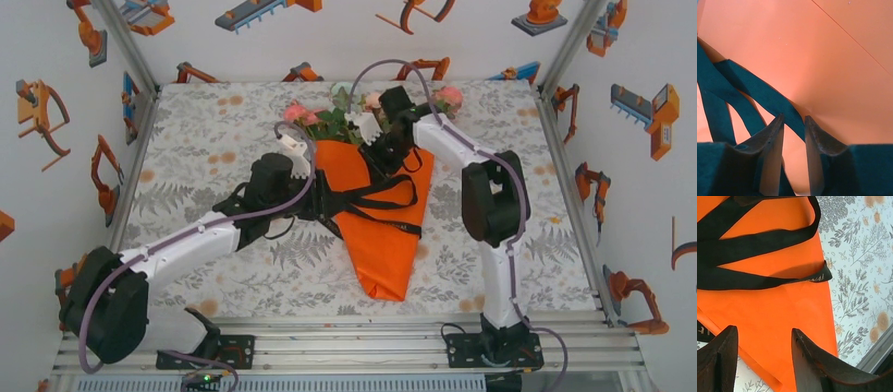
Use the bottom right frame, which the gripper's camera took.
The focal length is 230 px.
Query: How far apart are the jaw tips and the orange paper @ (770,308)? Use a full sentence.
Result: Distance from the claw tips to the orange paper @ (770,308) is estimated at 0.111 m.
